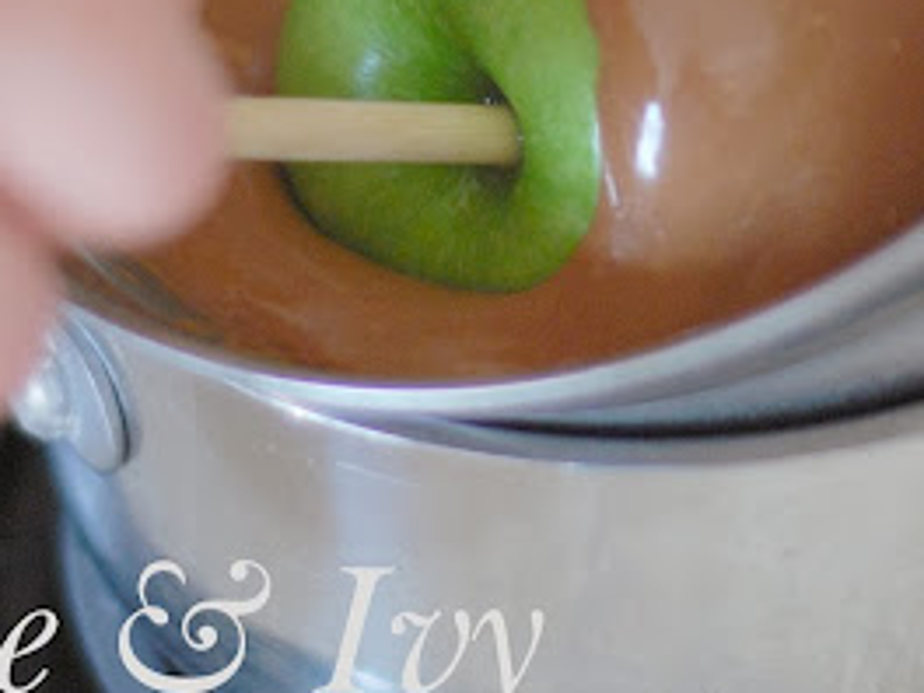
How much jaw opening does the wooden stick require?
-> 0.6 cm
